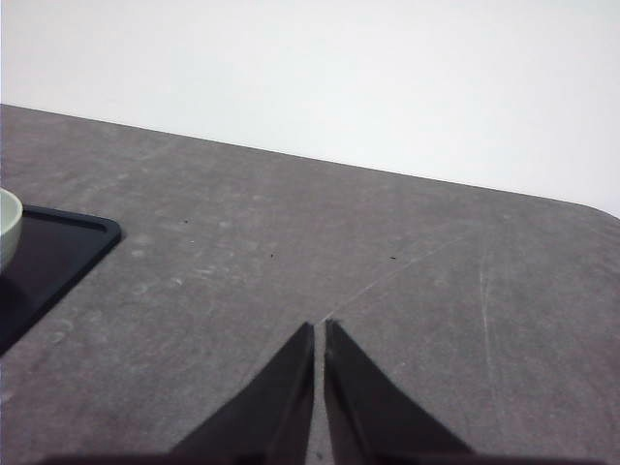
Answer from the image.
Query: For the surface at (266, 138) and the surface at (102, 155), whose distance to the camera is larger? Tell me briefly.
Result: The farther one is the surface at (266, 138).
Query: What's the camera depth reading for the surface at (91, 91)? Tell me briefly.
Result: 27.9 inches or so.
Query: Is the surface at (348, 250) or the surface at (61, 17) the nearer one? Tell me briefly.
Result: The nearer one is the surface at (348, 250).
